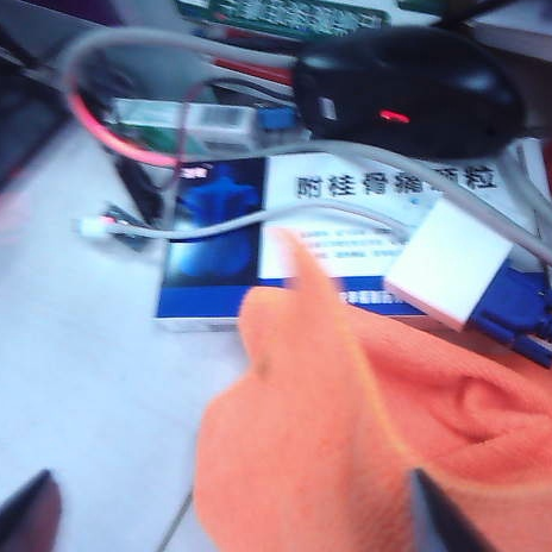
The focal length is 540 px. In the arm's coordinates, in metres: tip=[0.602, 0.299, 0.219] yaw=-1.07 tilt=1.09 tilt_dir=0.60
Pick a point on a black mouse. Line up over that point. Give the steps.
Black mouse: pixel (411, 91)
Where the gripper would land: (335, 541)
Error right in the image ≈ 0.048 m
Error up in the image ≈ 0.178 m
Image right, in the arm's axes = (cos(yaw), sin(yaw)) = (cos(-1.07), sin(-1.07)) = (0.480, -0.877)
Image up, in the arm's axes = (-sin(yaw), cos(yaw)) = (0.877, 0.480)
Move = error right * image right + error up * image up = 0.048 * (0.480, -0.877) + 0.178 * (0.877, 0.480) = (0.179, 0.043) m
New position = tip + move = (0.602, 0.299) + (0.179, 0.043) = (0.781, 0.342) m
Distance to move = sqrt(0.179^2 + 0.043^2) = 0.184 m
Lined up already (within 0.02 m)? 0.184 >= 0.02, so no
